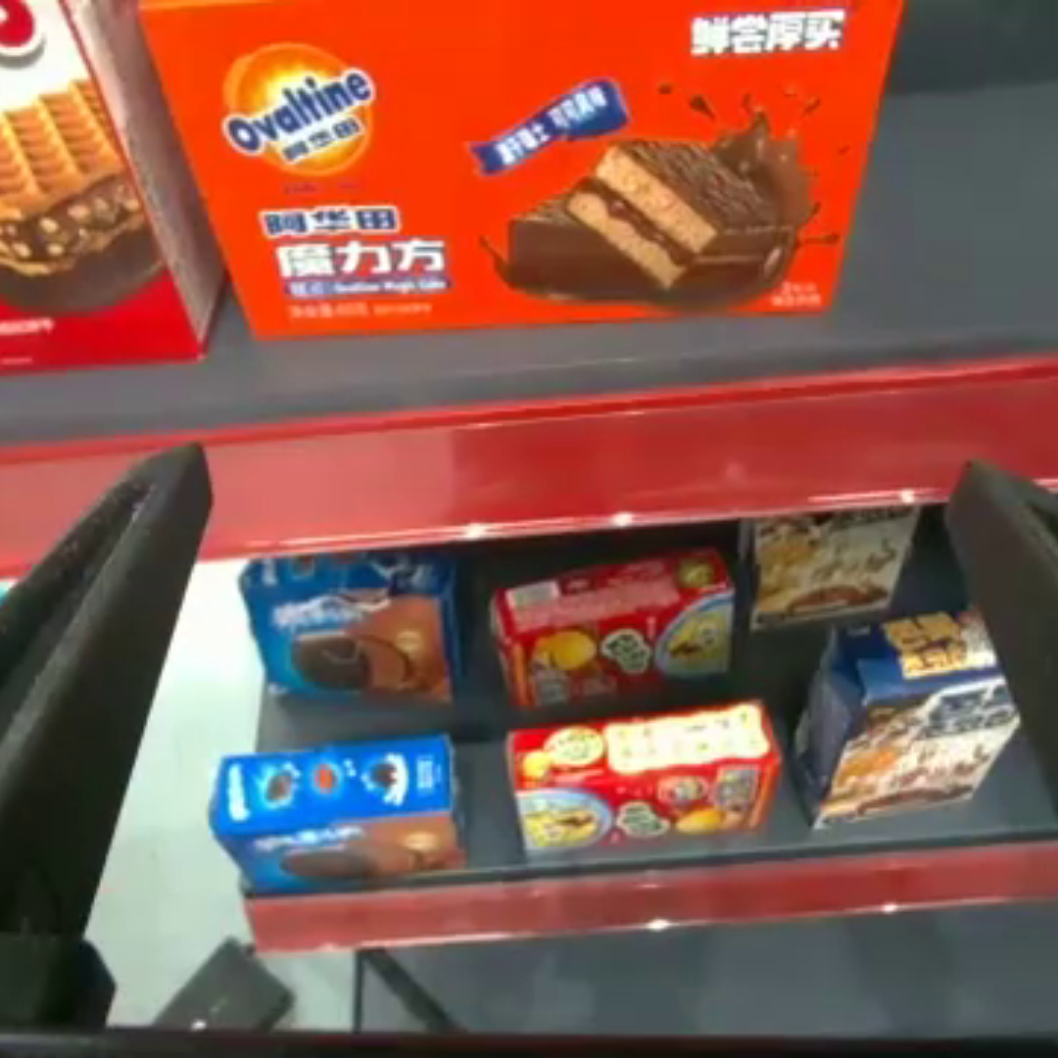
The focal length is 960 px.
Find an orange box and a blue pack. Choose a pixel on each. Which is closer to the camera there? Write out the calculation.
Orange box: pixel (486, 163), depth: about 22.1 cm
Blue pack: pixel (336, 812), depth: about 46.9 cm
Compare the depths: 22.1 < 46.9
Closer: orange box
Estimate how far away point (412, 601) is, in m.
0.517
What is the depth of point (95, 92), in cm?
21.5
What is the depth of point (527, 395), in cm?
24.4
